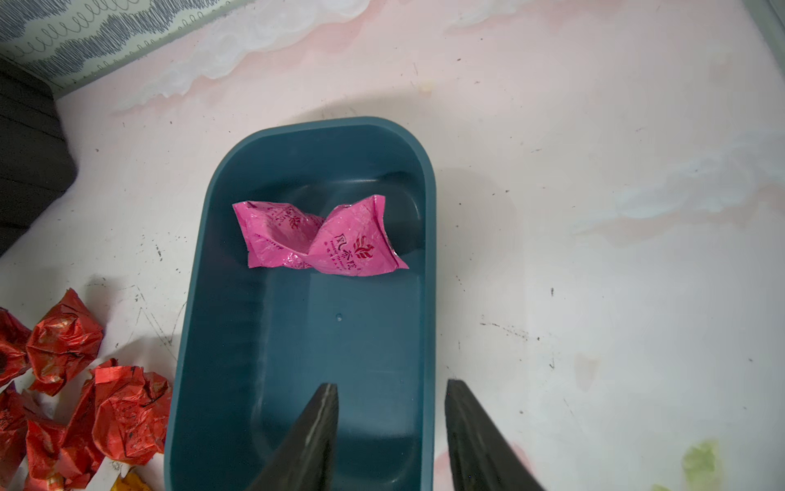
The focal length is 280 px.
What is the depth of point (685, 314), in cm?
17.3
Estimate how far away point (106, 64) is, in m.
0.392
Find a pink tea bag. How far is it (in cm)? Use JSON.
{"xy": [279, 230], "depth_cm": 20.8}
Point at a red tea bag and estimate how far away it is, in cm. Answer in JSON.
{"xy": [63, 343], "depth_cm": 26.8}
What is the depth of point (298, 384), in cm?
23.0
